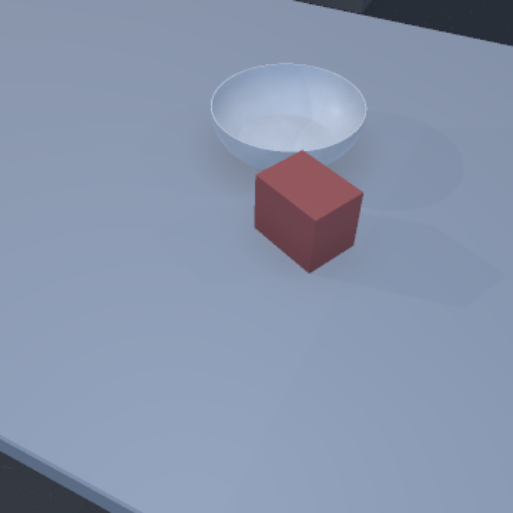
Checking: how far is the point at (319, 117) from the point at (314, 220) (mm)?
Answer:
223
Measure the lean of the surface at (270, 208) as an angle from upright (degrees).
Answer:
0
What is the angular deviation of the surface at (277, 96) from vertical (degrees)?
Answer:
40
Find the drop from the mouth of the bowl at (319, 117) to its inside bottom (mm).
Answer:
45
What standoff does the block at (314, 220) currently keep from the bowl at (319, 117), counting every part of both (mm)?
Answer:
13
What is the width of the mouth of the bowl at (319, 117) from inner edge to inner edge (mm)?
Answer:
149
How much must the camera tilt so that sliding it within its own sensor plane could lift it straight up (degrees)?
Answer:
47
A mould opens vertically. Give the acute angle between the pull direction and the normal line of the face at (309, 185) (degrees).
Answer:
0
